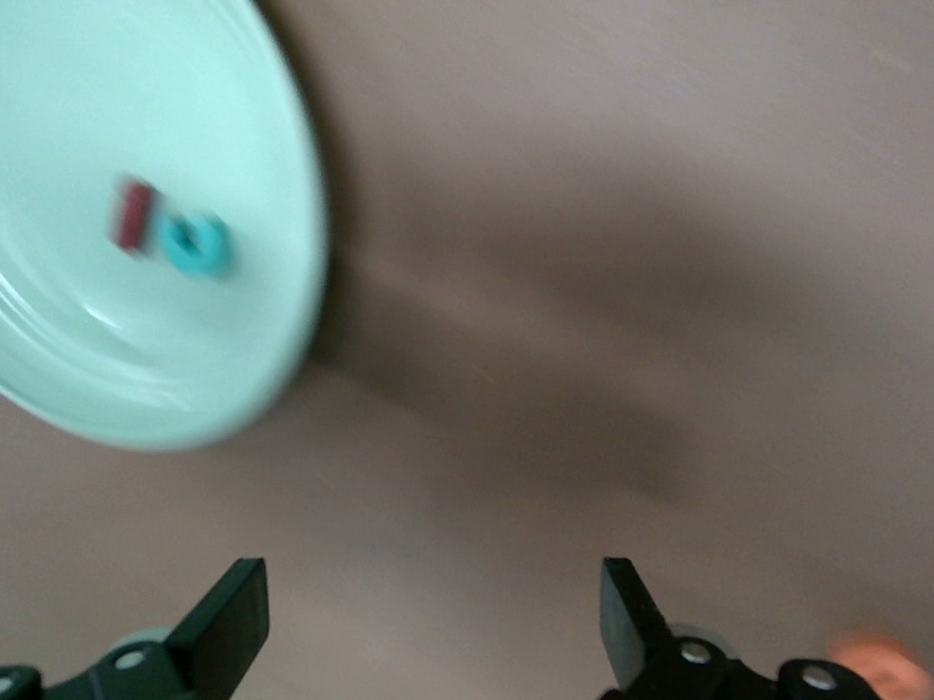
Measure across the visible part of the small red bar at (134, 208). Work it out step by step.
Real size ≈ 2.6 cm
Opposite edges: (125, 249), (141, 181)
Apparent size = √((141 - 125)² + (249 - 181)²) = 70 px
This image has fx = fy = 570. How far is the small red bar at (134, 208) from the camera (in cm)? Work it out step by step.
Distance from the camera = focal length · real size / apparent size = 570 · 2.6 / 70 = 21.2 cm
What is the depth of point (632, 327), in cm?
18.7
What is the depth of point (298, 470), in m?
0.244
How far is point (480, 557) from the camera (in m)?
0.239
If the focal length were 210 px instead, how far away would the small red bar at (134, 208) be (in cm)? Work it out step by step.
Distance from the camera = focal length · real size / apparent size = 210 · 2.6 / 70 = 7.8 cm
